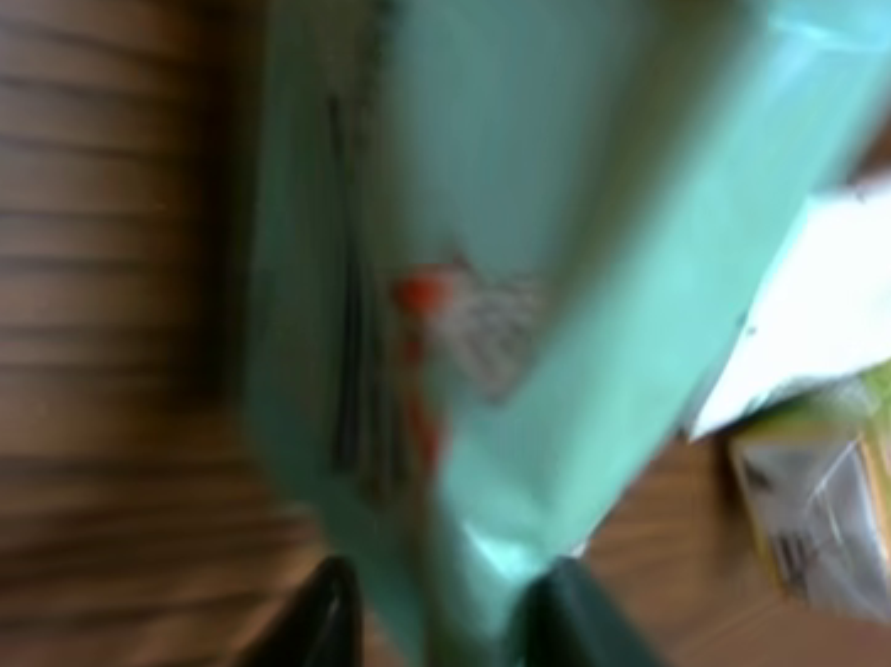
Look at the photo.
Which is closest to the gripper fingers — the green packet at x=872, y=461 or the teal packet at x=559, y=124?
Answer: teal packet
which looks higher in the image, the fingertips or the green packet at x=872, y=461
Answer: the green packet at x=872, y=461
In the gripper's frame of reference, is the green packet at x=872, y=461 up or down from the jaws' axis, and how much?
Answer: 5.5 cm down
